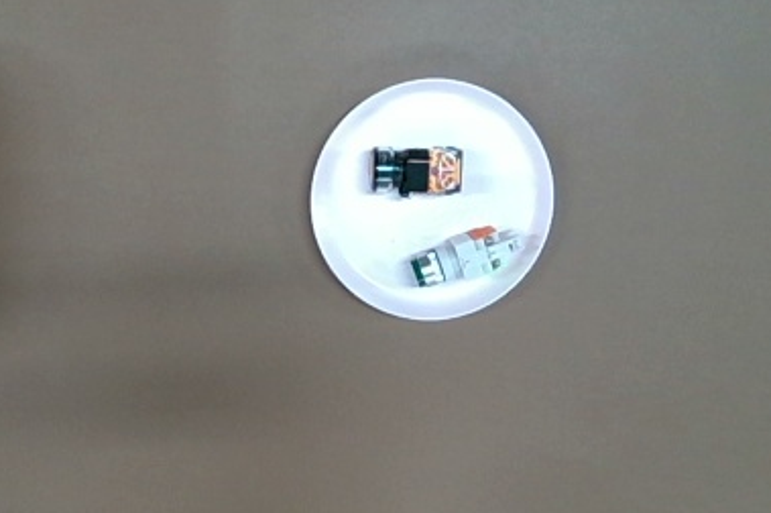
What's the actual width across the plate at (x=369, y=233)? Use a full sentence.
The span of the plate at (x=369, y=233) from edge to edge is 186 mm.
